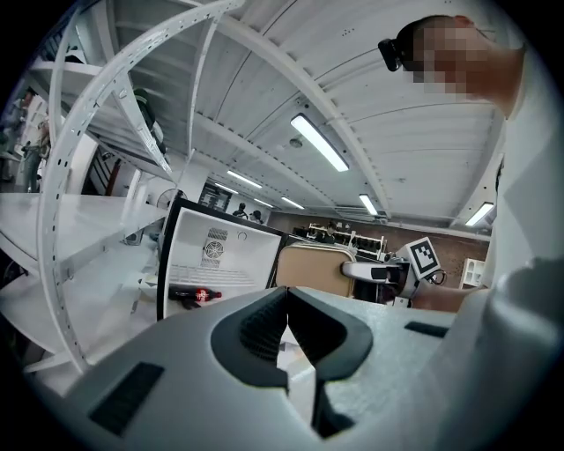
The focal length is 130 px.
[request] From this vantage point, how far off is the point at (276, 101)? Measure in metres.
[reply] 1.464 metres
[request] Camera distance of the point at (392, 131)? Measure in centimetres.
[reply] 125.6 centimetres
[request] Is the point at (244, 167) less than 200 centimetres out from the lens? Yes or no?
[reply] no
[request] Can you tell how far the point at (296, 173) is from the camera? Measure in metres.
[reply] 3.542 metres
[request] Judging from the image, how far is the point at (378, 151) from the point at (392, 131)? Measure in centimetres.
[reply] 48.8 centimetres
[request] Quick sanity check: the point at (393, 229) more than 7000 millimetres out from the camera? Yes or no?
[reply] no
